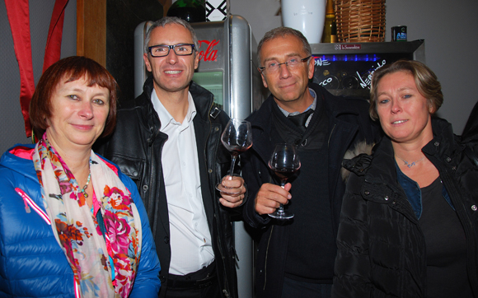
So how far away from us is the white dress shirt seen at (184,193) in this picture? 35.0 inches
I'm curious how long the wine glass seen at (283,171) is. 6.8 inches
What distance is the black-framed eyeglasses seen at (277,66) from the camera at? 38.3 inches
